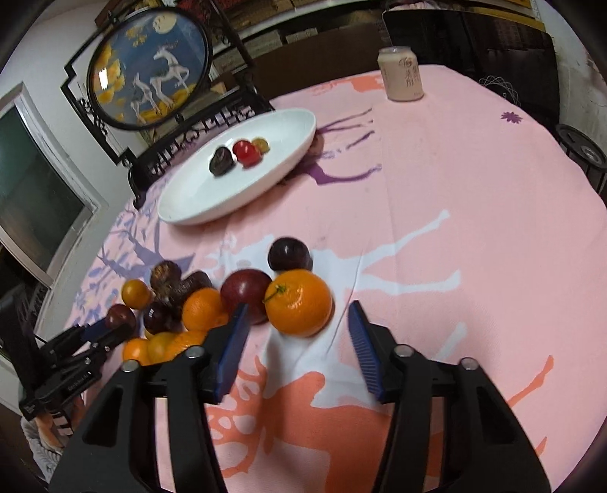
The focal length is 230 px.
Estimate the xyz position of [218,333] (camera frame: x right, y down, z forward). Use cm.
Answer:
(-3.4, 3.5, 8.7)

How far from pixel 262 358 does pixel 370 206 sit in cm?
14.3

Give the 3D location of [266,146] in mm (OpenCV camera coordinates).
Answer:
(-47, -144, 307)

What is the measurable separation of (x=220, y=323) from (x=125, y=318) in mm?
136

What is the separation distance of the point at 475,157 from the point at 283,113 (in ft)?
0.96

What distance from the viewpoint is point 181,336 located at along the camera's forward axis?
0.13m

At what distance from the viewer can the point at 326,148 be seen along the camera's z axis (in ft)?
0.88

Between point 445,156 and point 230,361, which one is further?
point 445,156

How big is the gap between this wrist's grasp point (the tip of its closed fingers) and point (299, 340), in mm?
25

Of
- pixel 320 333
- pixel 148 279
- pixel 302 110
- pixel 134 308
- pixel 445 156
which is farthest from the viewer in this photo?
pixel 302 110

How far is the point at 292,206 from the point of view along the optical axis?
0.736 feet

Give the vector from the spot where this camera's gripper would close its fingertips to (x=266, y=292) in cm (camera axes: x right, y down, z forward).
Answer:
(-2.1, -1.0, 0.7)

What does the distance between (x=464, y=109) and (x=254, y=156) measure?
0.31 metres

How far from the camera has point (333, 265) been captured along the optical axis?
0.544 ft

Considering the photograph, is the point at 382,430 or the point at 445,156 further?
the point at 445,156

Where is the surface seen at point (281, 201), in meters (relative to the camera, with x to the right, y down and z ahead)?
(-0.020, -0.047, 0.236)

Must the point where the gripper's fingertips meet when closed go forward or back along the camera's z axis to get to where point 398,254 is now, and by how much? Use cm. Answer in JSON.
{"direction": "forward", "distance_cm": 2.0}

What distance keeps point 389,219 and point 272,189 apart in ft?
0.46

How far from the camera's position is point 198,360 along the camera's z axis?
6.8 centimetres

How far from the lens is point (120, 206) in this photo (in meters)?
1.10

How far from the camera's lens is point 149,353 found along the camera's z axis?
14.5 cm

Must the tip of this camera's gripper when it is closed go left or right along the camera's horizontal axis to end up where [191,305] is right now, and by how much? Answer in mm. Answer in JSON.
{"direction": "left", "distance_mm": 79}

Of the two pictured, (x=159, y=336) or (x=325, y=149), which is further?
(x=325, y=149)

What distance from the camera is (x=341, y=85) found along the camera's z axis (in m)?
0.44

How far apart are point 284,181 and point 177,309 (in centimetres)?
17.4

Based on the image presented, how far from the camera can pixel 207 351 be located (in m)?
0.07

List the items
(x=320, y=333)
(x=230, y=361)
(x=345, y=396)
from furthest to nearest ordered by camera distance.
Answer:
(x=320, y=333) > (x=345, y=396) > (x=230, y=361)
